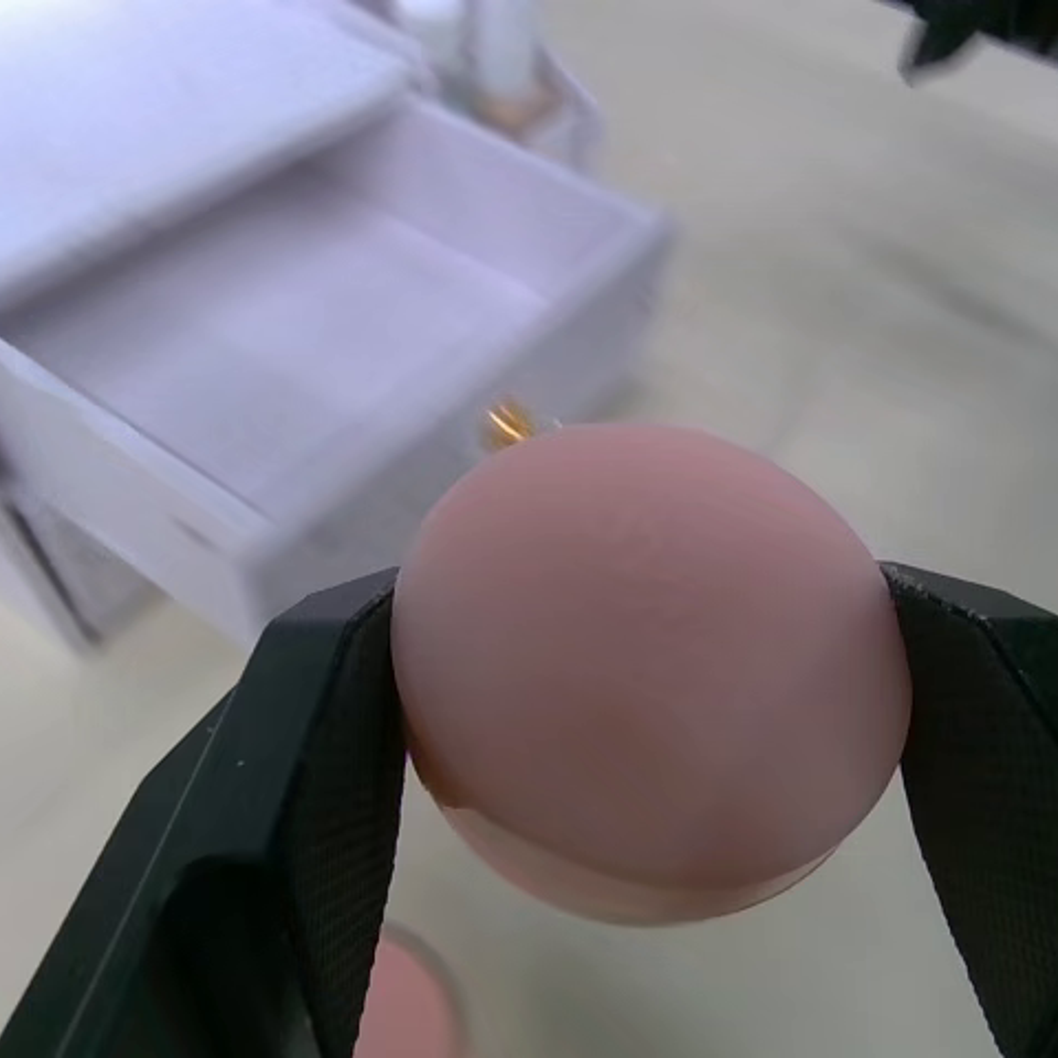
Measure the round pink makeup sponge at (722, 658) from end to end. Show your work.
Real span ~ 5.1 cm
Opposite edges: (404, 713), (897, 628)
Span in pixels = sqrt((897 - 404)**2 + (713 - 628)**2) = 500 px
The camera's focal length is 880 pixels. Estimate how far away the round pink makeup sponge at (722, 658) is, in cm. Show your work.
Depth = focal length * real span / span in pixels = 880 * 5.1 / 500 = 9.0 cm
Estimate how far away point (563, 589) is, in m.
0.086
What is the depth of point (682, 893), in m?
0.077
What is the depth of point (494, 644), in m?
0.084
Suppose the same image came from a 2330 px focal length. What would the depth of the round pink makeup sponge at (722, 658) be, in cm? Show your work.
Depth = focal length * real span / span in pixels = 2330 * 5.1 / 500 = 23.8 cm
